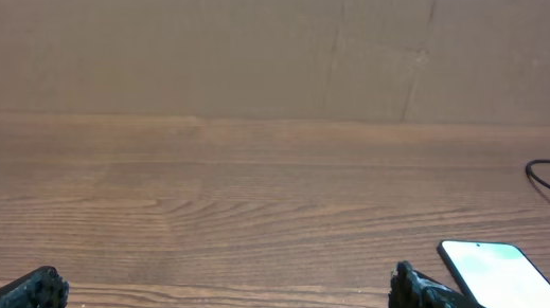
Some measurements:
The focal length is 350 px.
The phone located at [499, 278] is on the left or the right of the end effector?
right
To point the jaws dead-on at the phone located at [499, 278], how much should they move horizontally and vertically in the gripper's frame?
23.8 centimeters to the right / 15.3 centimeters down
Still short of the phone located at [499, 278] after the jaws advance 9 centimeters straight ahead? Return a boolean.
true
